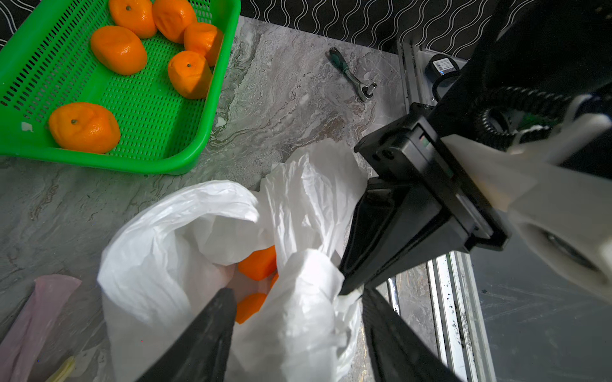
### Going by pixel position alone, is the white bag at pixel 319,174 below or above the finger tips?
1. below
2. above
2.

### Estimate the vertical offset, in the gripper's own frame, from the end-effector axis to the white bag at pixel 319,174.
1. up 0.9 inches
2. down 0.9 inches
1.

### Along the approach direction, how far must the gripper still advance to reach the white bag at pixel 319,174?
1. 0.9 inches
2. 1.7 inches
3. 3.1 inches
3.

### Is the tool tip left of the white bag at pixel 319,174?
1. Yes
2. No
1.

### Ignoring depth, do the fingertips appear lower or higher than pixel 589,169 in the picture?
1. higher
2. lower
2.

